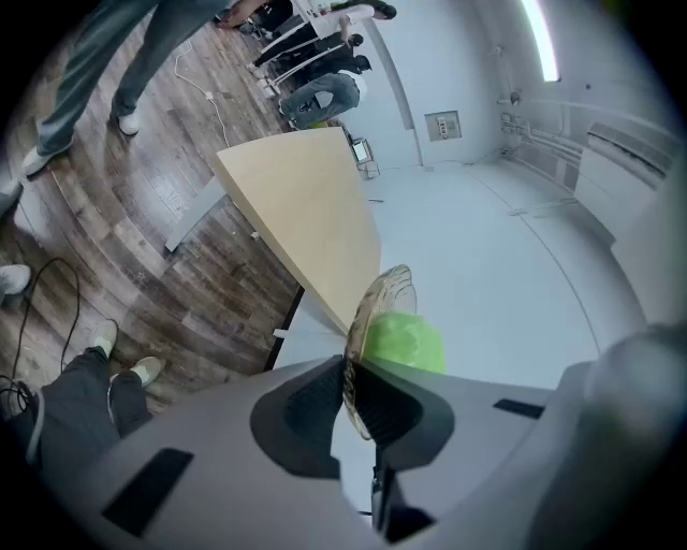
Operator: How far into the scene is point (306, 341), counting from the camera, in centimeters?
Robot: about 107 centimeters
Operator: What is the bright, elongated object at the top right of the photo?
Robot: A ceiling light
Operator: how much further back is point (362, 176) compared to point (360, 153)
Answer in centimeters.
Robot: about 54 centimeters
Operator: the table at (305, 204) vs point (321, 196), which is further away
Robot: point (321, 196)
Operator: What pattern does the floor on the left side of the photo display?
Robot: Wood-plank pattern
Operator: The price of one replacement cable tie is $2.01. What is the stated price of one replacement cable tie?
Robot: The stated price of one replacement cable tie is $2.01.
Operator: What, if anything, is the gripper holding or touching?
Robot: The gripper is holding a thin, round-edged object with a brownish, patterned rim.
